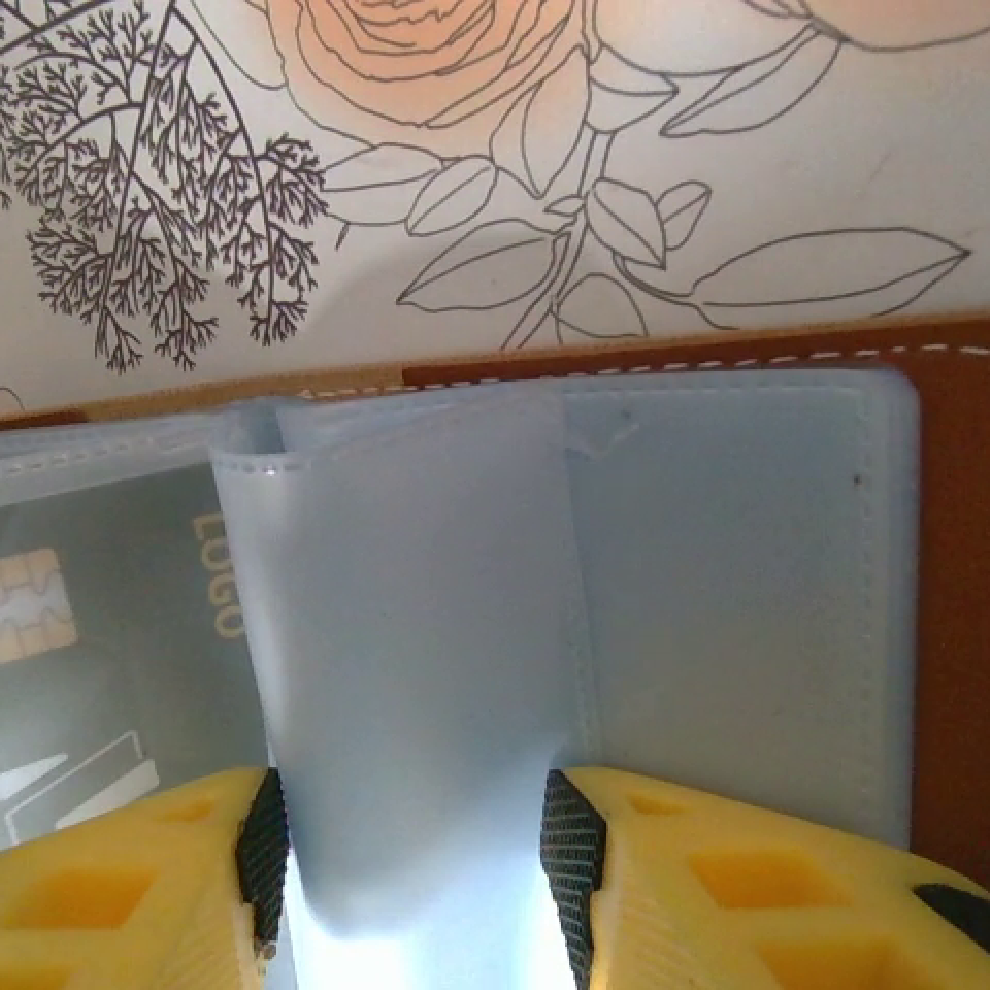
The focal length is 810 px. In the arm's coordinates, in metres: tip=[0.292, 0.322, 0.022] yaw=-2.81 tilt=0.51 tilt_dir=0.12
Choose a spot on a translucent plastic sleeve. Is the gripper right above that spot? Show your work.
Translucent plastic sleeve: pixel (409, 621)
Going straight down, the gripper lands at: (424, 801)
Gap right in the picture ≈ 0.002 m
Gap up in the picture ≈ 0.028 m
Picture right, in the arm's axes = (cos(yaw), sin(yaw)) = (cos(-2.81), sin(-2.81)) = (-0.946, -0.326)
Picture up, in the arm's axes = (-sin(yaw), cos(yaw)) = (0.326, -0.946)
Move = gap right × picture right + gap up × picture up = 0.002 × (-0.946, -0.326) + 0.028 × (0.326, -0.946) = (0.007, -0.027) m
Target = tip + move = (0.292, 0.322) + (0.007, -0.027) = (0.299, 0.295) m
Distance to move = √(0.007² + (-0.027)²) = 0.028 m
Lined up (within 0.02 m)? 0.028 ≥ 0.02, so no
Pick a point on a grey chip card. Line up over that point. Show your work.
Grey chip card: pixel (19, 642)
Going straight down, the gripper lands at: (424, 801)
Gap right in the picture ≈ -0.054 m
Gap up in the picture ≈ 0.012 m
Picture right, in the arm's axes = (cos(yaw), sin(yaw)) = (cos(-2.81), sin(-2.81)) = (-0.946, -0.326)
Picture up, in the arm's axes = (-sin(yaw), cos(yaw)) = (0.326, -0.946)
Move = gap right × picture right + gap up × picture up = -0.054 × (-0.946, -0.326) + 0.012 × (0.326, -0.946) = (0.055, 0.006) m
Target = tip + move = (0.292, 0.322) + (0.055, 0.006) = (0.347, 0.328) m
Distance to move = √(0.055² + 0.006²) = 0.055 m
Lined up to begin with (within 0.02 m)? 0.055 ≥ 0.02, so no
